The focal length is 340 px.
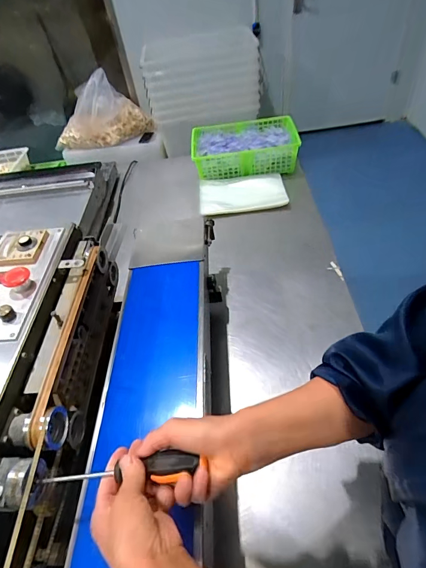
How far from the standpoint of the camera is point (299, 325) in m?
0.72

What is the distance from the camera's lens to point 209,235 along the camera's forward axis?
778mm

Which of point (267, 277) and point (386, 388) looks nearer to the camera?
point (386, 388)

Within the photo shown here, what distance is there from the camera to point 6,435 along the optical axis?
39.5 centimetres

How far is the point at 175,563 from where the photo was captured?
279mm

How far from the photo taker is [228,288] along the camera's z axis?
0.81m

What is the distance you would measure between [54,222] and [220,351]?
66.2cm

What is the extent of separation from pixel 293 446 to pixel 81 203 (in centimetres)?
87.1

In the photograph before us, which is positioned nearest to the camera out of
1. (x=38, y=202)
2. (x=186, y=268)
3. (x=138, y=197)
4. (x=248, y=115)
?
(x=186, y=268)

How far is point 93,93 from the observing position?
2156 mm

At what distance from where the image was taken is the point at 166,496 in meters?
0.33

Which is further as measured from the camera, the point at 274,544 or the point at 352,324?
the point at 352,324

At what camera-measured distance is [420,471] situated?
0.803 feet

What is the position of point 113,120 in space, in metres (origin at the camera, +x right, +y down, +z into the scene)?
(-0.649, -1.066, 2.210)

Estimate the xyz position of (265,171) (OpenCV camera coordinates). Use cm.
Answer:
(17.4, -37.3, 112.3)

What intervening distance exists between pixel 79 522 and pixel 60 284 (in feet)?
1.06

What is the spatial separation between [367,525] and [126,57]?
2396 mm

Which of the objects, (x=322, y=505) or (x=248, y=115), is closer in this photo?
(x=322, y=505)

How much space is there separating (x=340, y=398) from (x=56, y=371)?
34.6 cm

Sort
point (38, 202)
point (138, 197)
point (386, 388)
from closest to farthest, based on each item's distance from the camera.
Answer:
point (386, 388) → point (38, 202) → point (138, 197)

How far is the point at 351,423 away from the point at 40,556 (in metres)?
0.39

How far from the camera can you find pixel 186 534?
0.39 m

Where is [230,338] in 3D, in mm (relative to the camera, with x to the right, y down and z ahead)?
(38, 116, 724)
